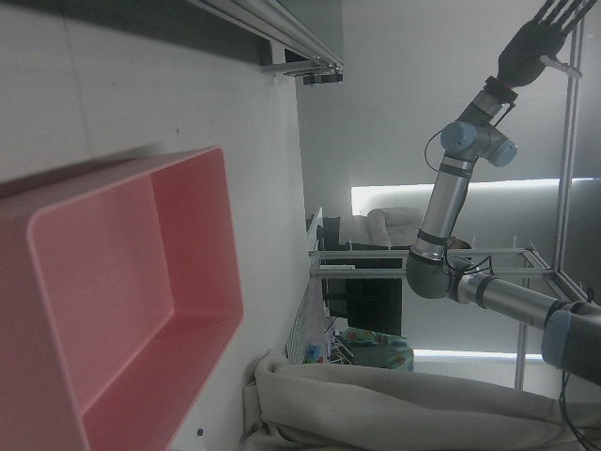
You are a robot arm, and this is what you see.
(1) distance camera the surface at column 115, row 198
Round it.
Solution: 49 centimetres, roughly.
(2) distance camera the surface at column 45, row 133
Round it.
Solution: 39 centimetres, roughly.
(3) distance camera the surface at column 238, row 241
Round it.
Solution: 90 centimetres, roughly.
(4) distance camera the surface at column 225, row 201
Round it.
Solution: 55 centimetres, roughly.
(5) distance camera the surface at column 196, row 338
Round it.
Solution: 55 centimetres, roughly.
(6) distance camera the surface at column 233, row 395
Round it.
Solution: 84 centimetres, roughly.
